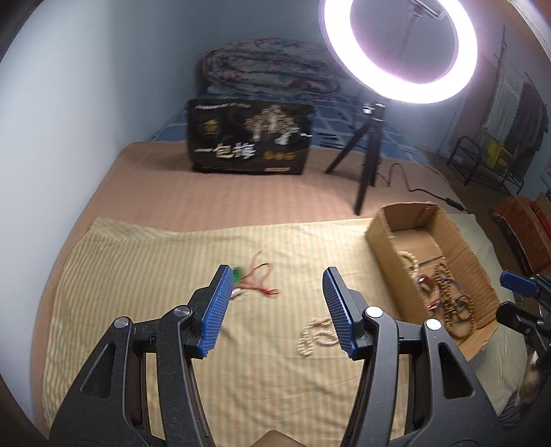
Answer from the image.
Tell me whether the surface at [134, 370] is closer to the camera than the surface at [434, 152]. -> yes
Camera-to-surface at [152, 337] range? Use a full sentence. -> Relative to the camera, the surface at [152, 337] sits at a depth of 6.2cm.
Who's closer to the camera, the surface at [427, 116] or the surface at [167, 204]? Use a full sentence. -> In the depth comparison of the surface at [427, 116] and the surface at [167, 204], the closer one is the surface at [167, 204].
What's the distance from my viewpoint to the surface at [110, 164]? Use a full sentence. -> The depth of the surface at [110, 164] is 37.2cm.
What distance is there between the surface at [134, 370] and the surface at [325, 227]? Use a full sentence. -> The segment joining the surface at [134, 370] and the surface at [325, 227] has a length of 31.2cm.
